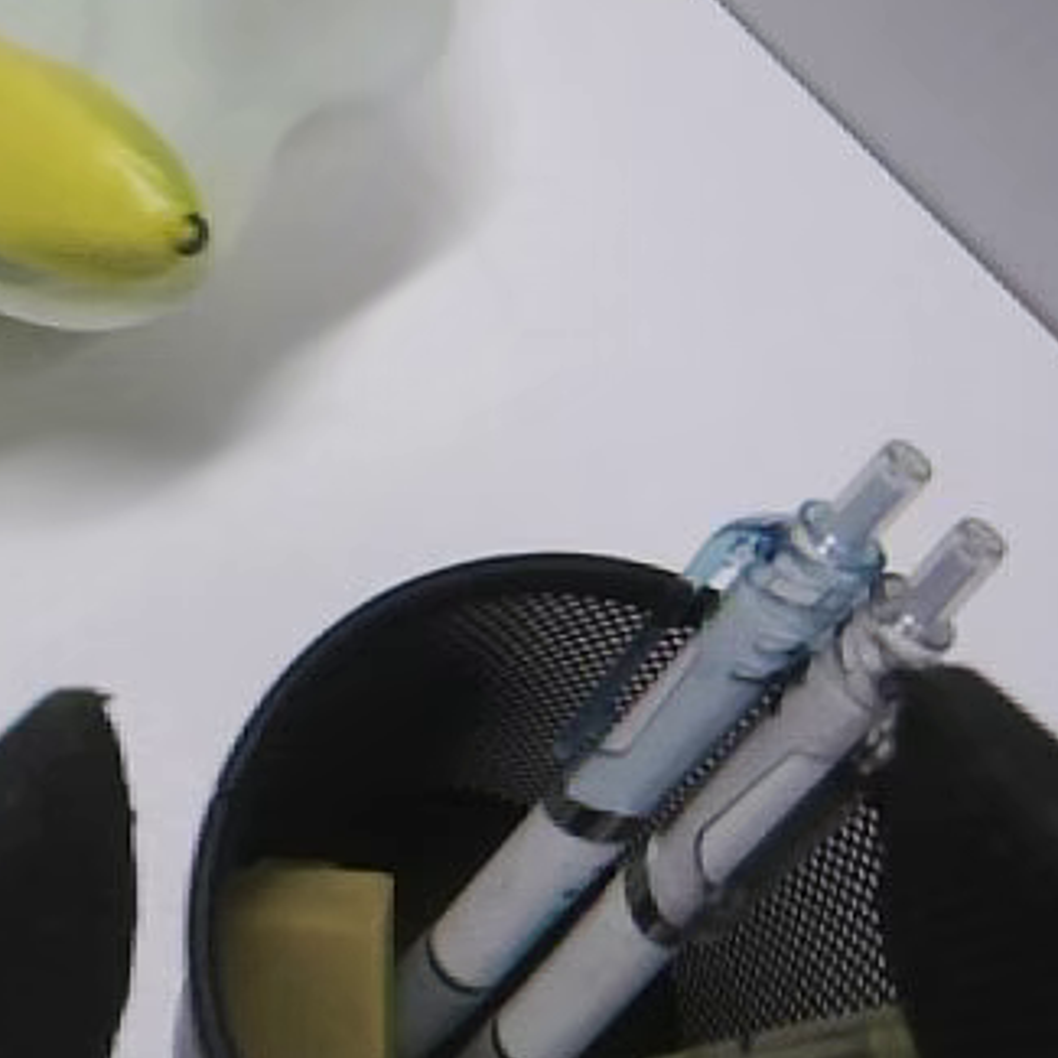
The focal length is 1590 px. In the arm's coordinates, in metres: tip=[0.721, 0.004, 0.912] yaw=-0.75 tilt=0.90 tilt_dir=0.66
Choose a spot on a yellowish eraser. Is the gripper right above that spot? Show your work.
Yellowish eraser: at (307, 991)
Going straight down, the gripper lands at: (373, 963)
Error right in the picture ≈ -0.008 m
Error up in the picture ≈ -0.003 m
Picture right, in the arm's axes = (cos(yaw), sin(yaw)) = (cos(-0.75), sin(-0.75)) = (0.732, -0.682)
Picture up, in the arm's axes = (-sin(yaw), cos(yaw)) = (0.682, 0.732)
Move = error right * picture right + error up * picture up = -0.008 * (0.732, -0.682) + (-0.003) * (0.682, 0.732) = (-0.008, 0.003) m
Target = tip + move = (0.721, 0.004) + (-0.008, 0.003) = (0.713, 0.007) m
Length of the move = sqrt((-0.008)^2 + 0.003^2) = 0.009 m
Lined up (within 0.02 m)? 0.009 < 0.02, so yes
